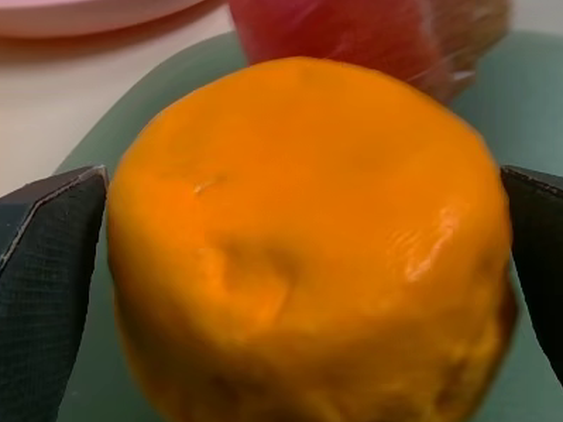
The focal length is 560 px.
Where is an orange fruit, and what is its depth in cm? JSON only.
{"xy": [315, 263], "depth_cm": 6.6}
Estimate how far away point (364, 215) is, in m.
0.070
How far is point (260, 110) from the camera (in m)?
0.088
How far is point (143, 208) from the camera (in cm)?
7.7
